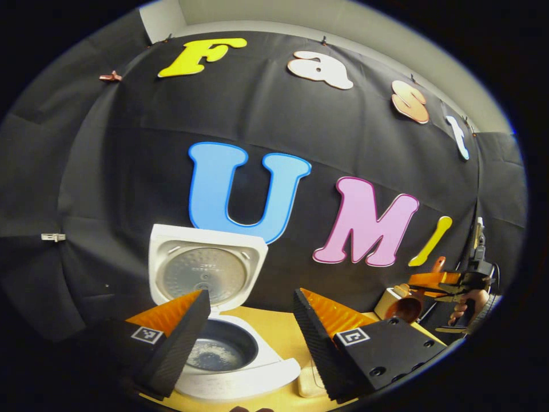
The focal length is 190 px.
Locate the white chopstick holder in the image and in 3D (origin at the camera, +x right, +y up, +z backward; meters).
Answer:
(390, 298), at (0.526, -0.450, -0.585)

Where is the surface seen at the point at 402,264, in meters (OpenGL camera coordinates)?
(0.533, -0.263, -0.580)

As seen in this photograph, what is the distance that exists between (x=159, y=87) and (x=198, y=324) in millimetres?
696

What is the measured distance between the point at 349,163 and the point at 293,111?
0.742 feet

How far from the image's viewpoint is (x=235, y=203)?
1.571 feet

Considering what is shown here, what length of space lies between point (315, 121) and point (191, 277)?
0.541 meters

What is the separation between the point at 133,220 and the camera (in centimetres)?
46.7

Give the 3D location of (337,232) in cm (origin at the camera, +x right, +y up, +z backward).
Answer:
(18.5, -8.5, -51.1)

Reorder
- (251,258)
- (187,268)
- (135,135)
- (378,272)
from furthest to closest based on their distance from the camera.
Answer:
1. (378,272)
2. (135,135)
3. (251,258)
4. (187,268)

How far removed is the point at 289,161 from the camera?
46.4 cm

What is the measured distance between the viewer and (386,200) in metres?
0.509

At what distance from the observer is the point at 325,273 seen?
55.5 centimetres

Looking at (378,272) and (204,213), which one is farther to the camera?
(378,272)

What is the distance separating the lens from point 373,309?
0.662 metres

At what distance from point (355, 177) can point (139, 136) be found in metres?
0.665

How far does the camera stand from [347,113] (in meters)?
0.460

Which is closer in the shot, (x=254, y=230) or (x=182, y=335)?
(x=182, y=335)

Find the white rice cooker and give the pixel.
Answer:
(237, 377)

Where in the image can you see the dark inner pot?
(219, 350)

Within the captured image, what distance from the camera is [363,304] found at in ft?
2.081
